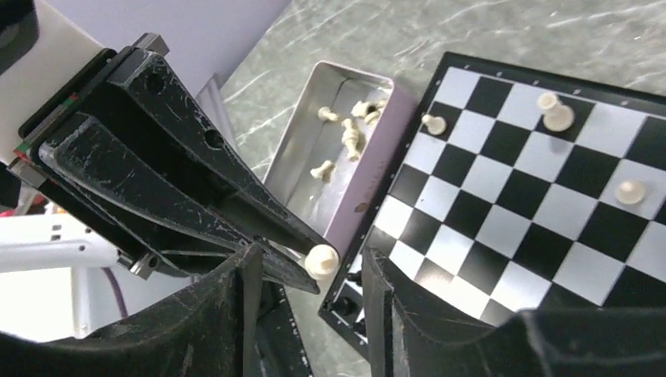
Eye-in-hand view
estimated 3D distance, pixel (488, 130) to pixel (109, 115): 28.4 cm
estimated 3D distance, pixel (388, 47) to pixel (312, 262): 34.0 cm
estimated 3D distance, pixel (91, 101) to pixel (41, 19): 3.2 cm
distance camera to pixel (109, 115): 16.1 cm
lens-to-pixel (91, 101) distance: 15.5 cm
depth order pixel (49, 87) vs pixel (488, 130) - farther: pixel (488, 130)
